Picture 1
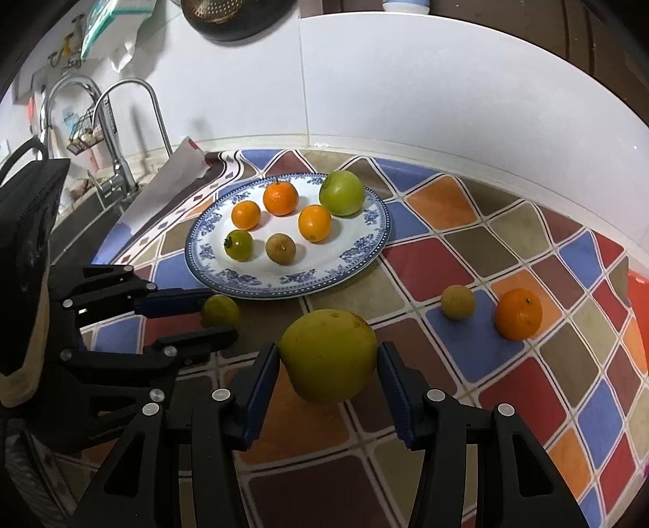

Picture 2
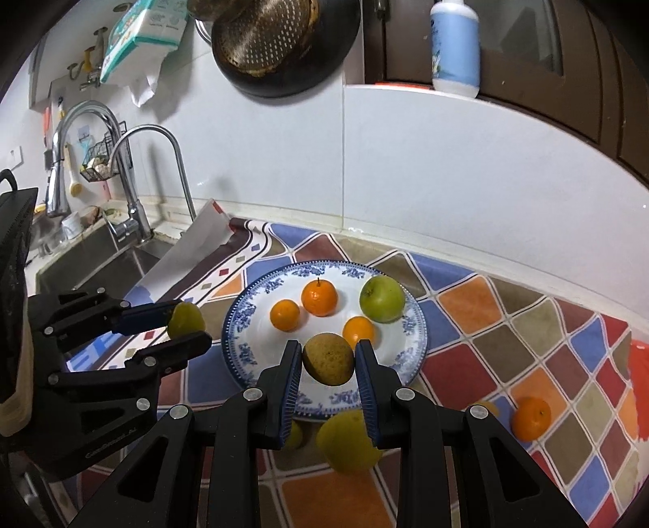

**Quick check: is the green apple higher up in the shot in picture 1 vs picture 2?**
yes

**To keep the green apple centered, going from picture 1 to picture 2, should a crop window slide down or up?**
down

